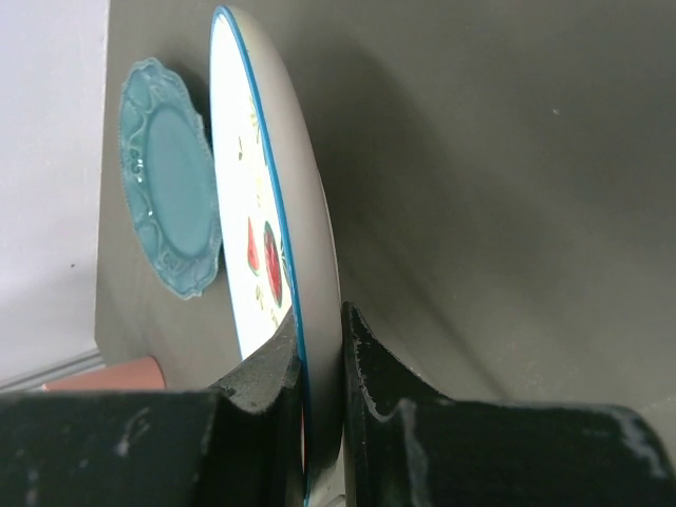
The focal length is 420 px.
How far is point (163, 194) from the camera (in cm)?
40.1
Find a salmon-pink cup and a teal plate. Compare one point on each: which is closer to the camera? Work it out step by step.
Salmon-pink cup: pixel (142, 374), depth ≈ 55.5 cm
Teal plate: pixel (165, 153), depth ≈ 37.7 cm
Compare the depths: 37.7 < 55.5
Closer: teal plate
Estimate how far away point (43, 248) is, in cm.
62.1
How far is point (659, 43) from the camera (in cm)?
12.0
